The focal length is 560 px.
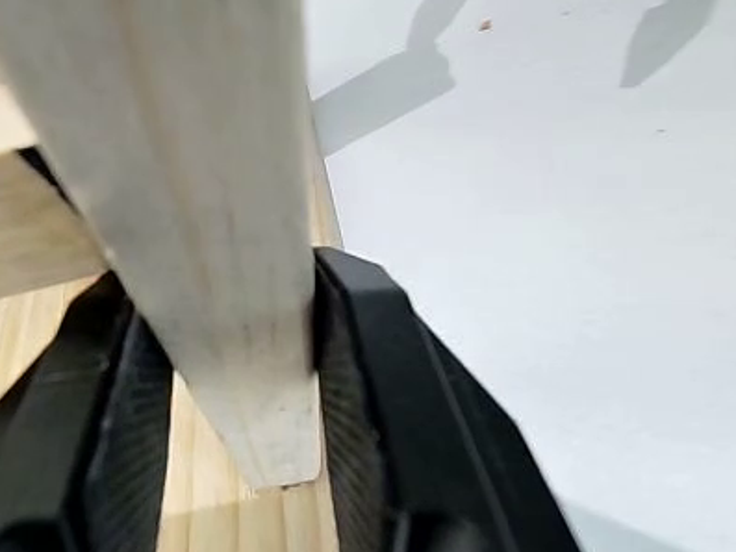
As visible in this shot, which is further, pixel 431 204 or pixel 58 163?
pixel 431 204

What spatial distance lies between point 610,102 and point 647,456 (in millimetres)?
138

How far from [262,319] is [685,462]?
0.398 ft

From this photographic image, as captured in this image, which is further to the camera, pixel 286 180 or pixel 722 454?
pixel 722 454

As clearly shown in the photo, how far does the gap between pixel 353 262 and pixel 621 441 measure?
0.344 feet

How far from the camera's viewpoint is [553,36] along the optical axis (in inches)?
10.43

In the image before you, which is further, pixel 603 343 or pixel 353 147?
pixel 353 147

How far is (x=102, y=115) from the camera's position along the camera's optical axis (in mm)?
45

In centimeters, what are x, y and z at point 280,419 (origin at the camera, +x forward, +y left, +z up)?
(10.9, 1.7, -2.8)

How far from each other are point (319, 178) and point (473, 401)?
0.19 meters

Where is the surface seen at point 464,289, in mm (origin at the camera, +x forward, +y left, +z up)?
(192, -31, -4)

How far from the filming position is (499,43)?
0.27 m

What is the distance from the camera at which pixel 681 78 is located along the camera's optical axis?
0.23m

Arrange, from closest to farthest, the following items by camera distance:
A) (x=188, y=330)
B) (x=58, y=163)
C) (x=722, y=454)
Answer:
(x=58, y=163) → (x=188, y=330) → (x=722, y=454)

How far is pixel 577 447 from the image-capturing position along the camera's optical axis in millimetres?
155

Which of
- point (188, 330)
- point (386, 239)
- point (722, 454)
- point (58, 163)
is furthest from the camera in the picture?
point (386, 239)

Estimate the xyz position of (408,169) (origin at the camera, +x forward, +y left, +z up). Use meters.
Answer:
(0.235, -0.016, 0.044)

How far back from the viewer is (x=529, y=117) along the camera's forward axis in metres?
0.24

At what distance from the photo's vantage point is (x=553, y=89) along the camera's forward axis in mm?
243

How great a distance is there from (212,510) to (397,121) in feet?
0.59

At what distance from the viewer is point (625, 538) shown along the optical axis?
0.464 feet

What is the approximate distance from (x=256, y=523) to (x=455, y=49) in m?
0.23

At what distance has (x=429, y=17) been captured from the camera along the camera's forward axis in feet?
0.99
